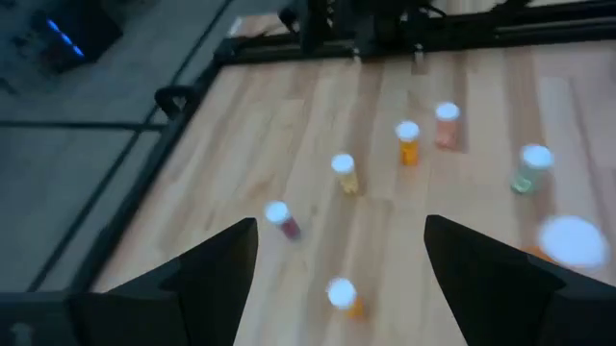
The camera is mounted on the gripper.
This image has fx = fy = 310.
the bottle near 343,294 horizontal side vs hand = Right
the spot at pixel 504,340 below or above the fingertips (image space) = Below
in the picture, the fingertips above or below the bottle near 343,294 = Above
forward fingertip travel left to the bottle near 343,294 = 14.2 centimeters
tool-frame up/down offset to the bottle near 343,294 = 15.1 centimeters down
